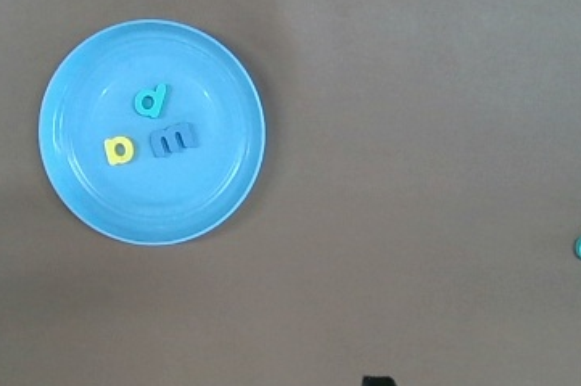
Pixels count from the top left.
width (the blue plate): 20 centimetres
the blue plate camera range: 56 centimetres
